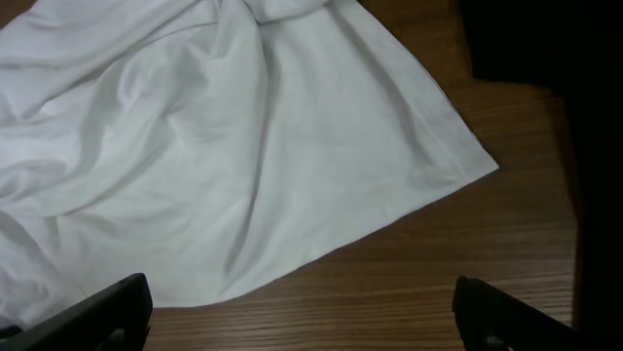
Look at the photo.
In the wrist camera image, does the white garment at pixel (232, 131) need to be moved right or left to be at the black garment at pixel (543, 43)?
Right
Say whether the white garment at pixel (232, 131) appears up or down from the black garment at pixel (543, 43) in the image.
Down
